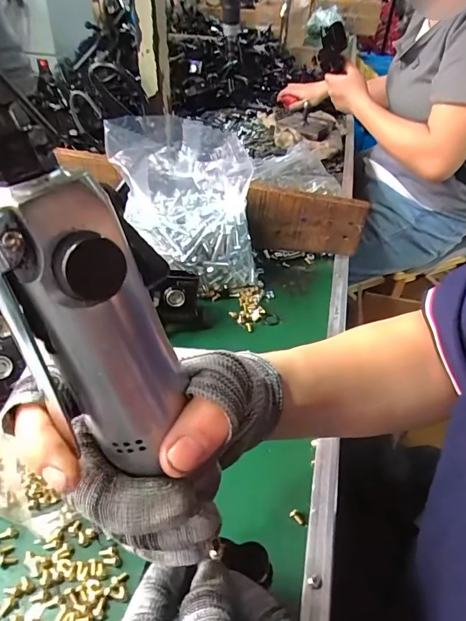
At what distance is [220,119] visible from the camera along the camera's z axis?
3.321 ft

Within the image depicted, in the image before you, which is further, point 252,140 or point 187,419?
point 252,140

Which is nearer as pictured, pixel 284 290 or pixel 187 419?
pixel 187 419

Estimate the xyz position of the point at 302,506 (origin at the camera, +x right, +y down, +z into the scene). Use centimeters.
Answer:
(5.2, 14.7, 31.2)

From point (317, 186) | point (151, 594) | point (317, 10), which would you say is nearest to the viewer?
point (151, 594)

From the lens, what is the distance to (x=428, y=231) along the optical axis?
86.7cm

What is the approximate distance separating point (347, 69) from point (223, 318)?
2.087ft

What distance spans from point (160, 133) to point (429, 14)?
623mm

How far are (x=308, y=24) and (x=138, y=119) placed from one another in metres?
2.154

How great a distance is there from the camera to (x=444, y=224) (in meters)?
0.863

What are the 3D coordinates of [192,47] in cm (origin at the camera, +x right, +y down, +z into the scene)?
(-12.9, -83.6, 132.1)

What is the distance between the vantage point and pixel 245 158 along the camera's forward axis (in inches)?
18.98

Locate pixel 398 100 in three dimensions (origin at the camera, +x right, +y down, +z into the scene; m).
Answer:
(0.318, -0.403, 0.800)

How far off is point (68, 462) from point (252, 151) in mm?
791

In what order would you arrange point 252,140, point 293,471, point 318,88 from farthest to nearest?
point 318,88 → point 252,140 → point 293,471

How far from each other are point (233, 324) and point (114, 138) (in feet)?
0.800

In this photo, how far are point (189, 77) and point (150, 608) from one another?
1258 millimetres

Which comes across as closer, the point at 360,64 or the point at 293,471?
the point at 293,471

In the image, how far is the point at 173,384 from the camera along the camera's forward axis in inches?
6.33

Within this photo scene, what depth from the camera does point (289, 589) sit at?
0.269m

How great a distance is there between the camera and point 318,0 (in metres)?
2.215

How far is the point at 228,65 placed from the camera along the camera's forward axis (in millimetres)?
1206

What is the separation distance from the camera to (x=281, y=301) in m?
0.498
